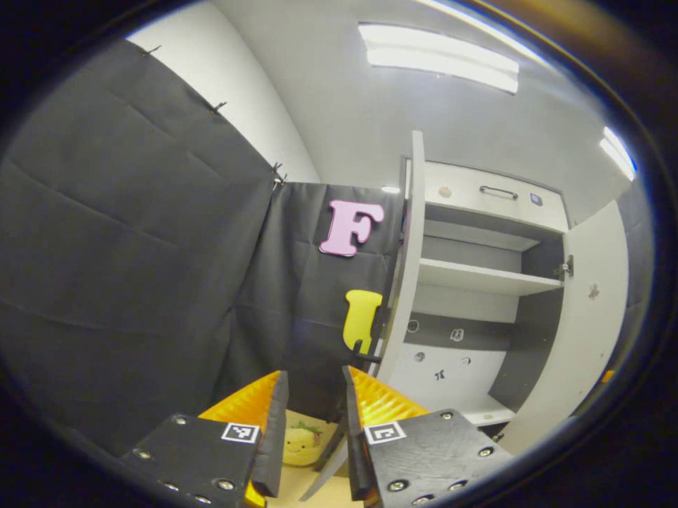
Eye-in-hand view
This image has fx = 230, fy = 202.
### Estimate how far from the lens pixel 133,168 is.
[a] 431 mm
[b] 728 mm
[a]

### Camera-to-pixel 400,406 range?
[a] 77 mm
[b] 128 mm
[a]

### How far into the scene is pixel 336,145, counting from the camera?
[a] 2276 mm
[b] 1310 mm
[a]

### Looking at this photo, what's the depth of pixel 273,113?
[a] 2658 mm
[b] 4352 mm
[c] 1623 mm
[c]

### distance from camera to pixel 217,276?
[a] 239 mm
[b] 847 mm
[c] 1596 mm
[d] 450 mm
[b]

